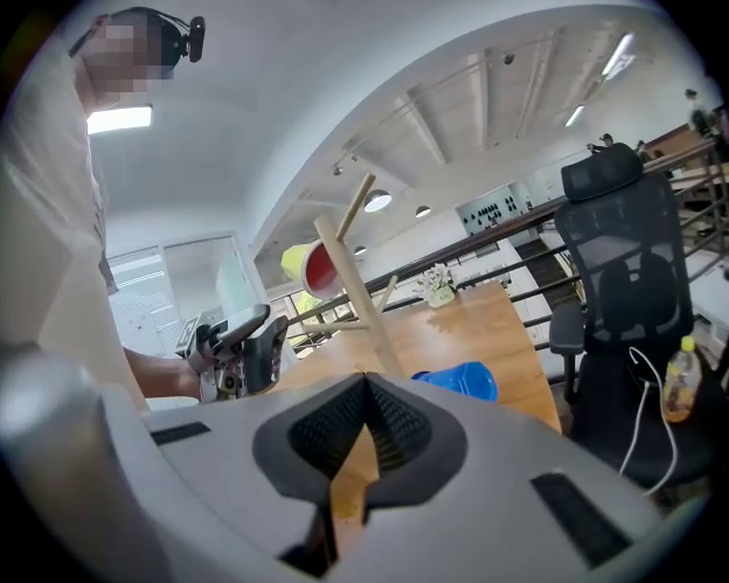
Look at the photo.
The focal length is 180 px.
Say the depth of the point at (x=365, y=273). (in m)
7.676 m.
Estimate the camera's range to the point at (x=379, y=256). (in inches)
281.7 in.
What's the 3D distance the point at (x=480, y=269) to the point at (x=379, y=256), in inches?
153.6 in.
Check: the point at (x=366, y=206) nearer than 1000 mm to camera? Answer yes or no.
No.
